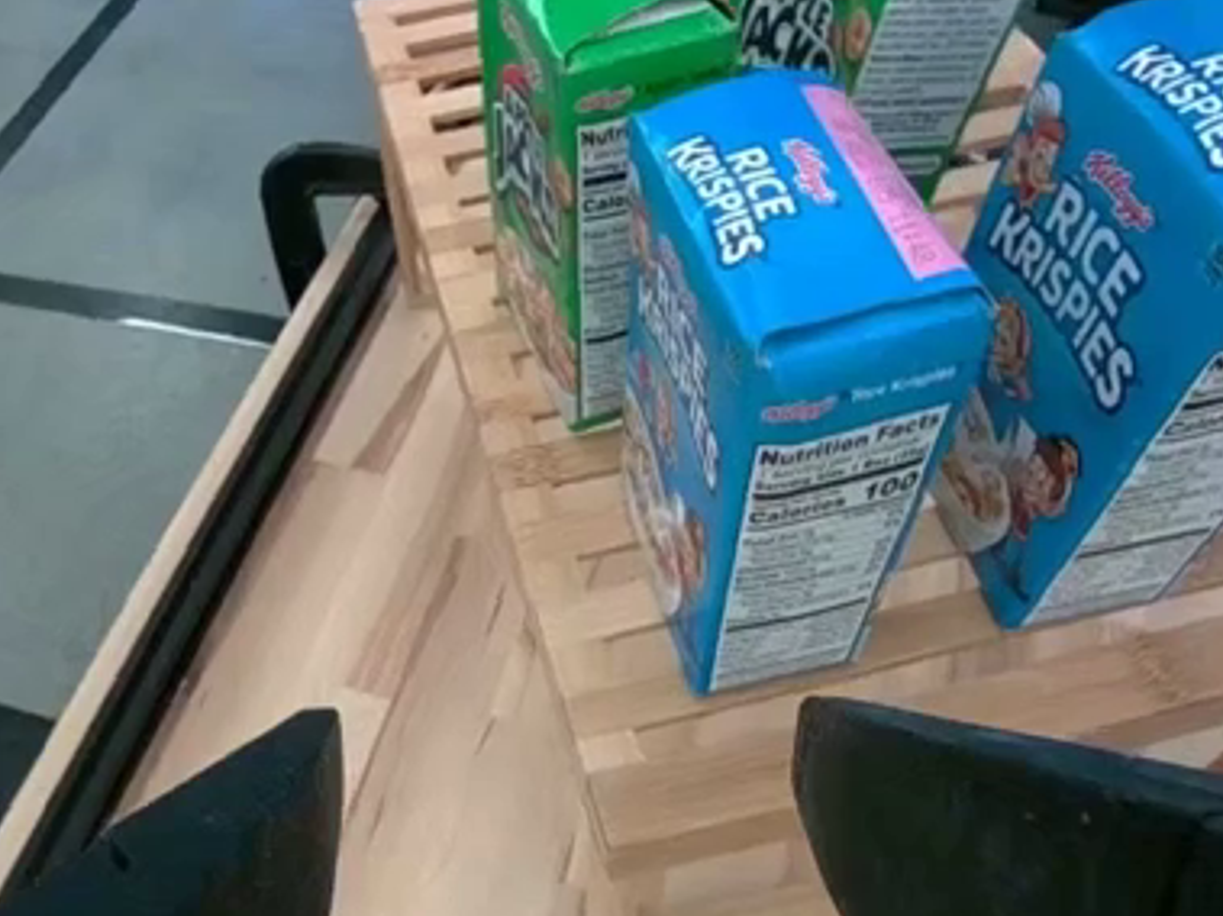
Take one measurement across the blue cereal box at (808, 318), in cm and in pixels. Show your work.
True size ≈ 12.8 cm
Edge pixels: (804, 670), (811, 77)
Apparent size = √((811 - 804)² + (670 - 77)²) = 593 px
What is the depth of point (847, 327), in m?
0.160
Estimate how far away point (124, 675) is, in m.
0.442
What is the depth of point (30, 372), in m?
1.734
